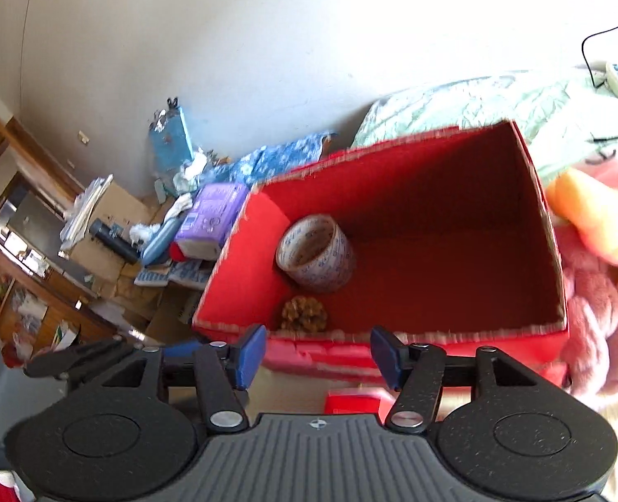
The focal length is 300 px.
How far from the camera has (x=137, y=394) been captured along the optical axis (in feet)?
0.19

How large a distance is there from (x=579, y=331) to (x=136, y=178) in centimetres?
162.3

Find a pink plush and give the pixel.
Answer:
[598,317]

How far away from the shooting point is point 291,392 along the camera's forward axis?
12.16 inches

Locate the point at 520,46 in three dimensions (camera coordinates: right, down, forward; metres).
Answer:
(0.377, -0.373, 0.364)

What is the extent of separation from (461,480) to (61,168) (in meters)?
2.32

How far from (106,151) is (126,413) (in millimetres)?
1580

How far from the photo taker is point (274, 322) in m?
0.35

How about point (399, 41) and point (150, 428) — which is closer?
point (150, 428)

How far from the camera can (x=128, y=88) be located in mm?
816

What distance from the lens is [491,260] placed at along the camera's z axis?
0.27m

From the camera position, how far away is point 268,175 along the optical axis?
2.248ft

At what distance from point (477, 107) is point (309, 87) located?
0.39m

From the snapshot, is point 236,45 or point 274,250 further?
point 236,45

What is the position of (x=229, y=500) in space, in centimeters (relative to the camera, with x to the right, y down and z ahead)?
(-1.3, 4.0, 3.6)

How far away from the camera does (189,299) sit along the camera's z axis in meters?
1.26

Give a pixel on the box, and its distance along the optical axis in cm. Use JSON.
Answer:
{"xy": [400, 173], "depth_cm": 28.4}

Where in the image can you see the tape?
[315,255]

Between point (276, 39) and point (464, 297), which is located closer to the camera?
point (464, 297)

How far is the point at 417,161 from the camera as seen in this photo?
10.46 inches
